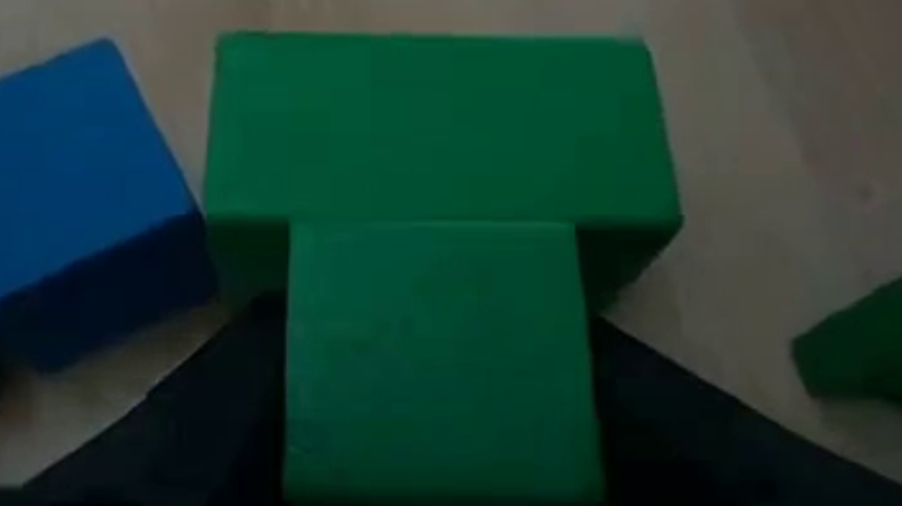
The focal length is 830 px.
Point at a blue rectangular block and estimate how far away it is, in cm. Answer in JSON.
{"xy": [65, 210], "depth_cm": 10.3}
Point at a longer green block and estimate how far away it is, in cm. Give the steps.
Location: (371, 129)
Opposite edges: (208, 165), (673, 168)
Size in pixels = sqrt((673 - 208)^2 + (168 - 165)^2) = 465 px
Actual size: about 5.4 cm
Distance = focal length * actual size / size in pixels = 830 * 5.4 / 465 = 9.6 cm
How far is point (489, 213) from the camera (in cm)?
9.0
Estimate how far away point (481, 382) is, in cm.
7.9
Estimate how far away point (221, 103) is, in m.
0.10
